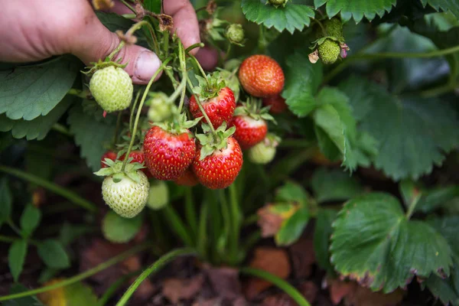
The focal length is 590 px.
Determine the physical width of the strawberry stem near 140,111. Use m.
0.002m
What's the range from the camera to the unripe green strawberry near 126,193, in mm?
310mm
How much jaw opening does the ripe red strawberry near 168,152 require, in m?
0.028m
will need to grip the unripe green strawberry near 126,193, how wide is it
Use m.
0.024m
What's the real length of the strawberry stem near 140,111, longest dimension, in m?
0.064m
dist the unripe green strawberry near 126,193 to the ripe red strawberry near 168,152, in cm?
3.4cm
